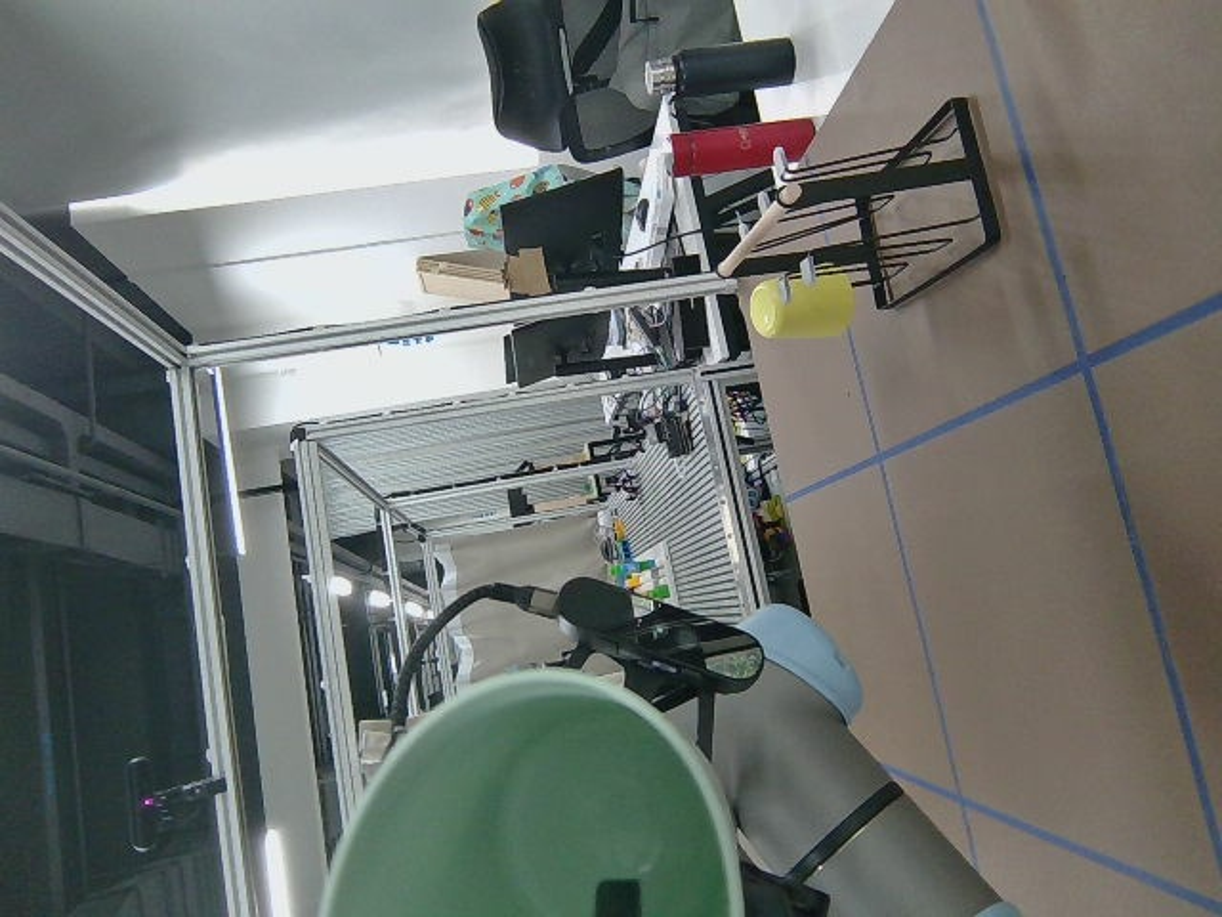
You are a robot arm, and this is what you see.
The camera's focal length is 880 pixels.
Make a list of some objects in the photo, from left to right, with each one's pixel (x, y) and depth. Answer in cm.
- black office chair: [552, 63]; 239.1 cm
- black monitor: [577, 226]; 232.7 cm
- red cylindrical container: [709, 151]; 132.9 cm
- black bottle: [736, 67]; 137.4 cm
- black metal rack: [904, 218]; 90.0 cm

